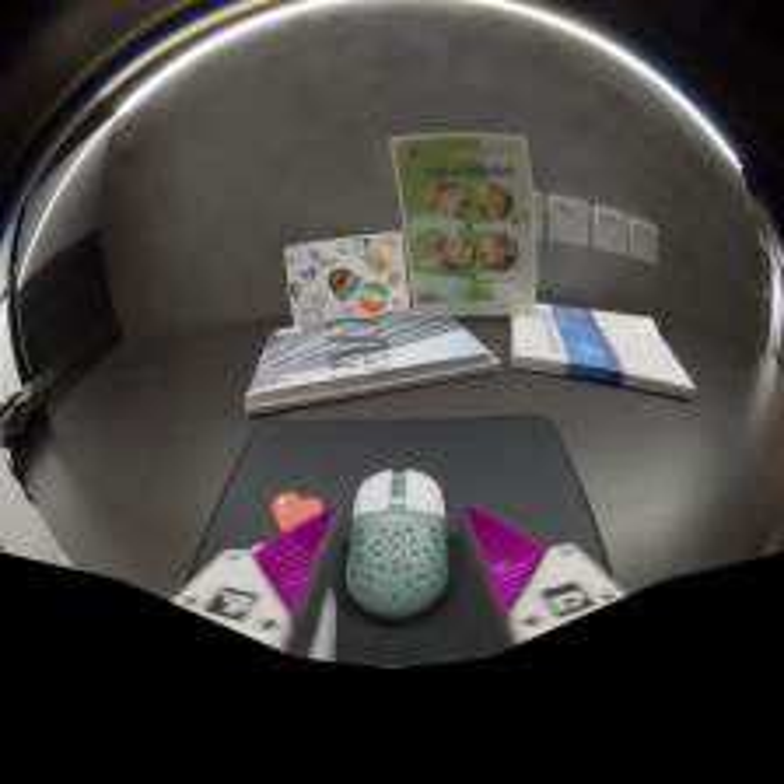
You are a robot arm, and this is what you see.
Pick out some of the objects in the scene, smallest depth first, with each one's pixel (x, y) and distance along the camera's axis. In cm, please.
- green computer mouse: [397, 558]; 13.8 cm
- black mouse pad: [519, 470]; 22.4 cm
- white and blue book: [565, 341]; 37.1 cm
- striped book: [309, 362]; 38.8 cm
- green menu sign: [467, 208]; 39.6 cm
- white wall socket: [610, 225]; 41.4 cm
- white wall socket: [568, 218]; 43.0 cm

